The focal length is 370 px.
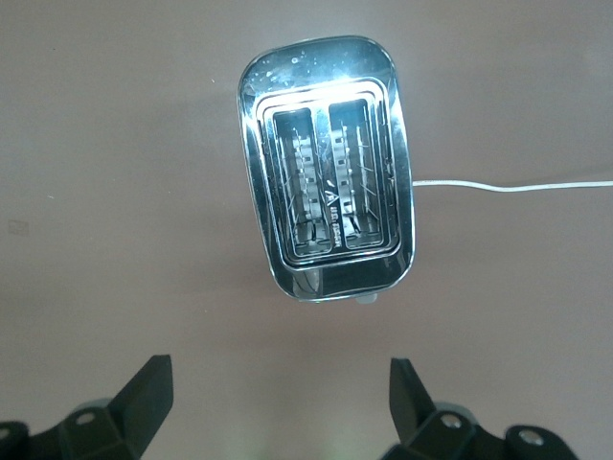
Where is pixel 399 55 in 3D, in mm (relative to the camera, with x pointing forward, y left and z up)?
(497, -123, 238)

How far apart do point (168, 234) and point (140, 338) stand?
18.1 centimetres

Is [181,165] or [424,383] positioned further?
[424,383]

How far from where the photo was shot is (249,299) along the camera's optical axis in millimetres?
575

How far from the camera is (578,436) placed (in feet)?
2.08

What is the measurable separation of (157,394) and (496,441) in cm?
11.4

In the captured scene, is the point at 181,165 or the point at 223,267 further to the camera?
the point at 223,267

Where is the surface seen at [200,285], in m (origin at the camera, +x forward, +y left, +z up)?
(0.570, 0.166, -0.082)

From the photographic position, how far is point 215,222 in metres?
0.55

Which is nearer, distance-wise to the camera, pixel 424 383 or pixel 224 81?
pixel 224 81

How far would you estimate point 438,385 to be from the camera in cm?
61.0

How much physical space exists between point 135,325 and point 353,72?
0.50 m

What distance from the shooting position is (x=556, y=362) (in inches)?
23.66

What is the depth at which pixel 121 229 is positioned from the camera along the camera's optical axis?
21.63 inches

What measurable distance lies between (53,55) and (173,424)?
1.941 ft

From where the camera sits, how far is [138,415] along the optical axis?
0.396 ft

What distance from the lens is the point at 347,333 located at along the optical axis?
0.59 m

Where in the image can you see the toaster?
(326, 162)
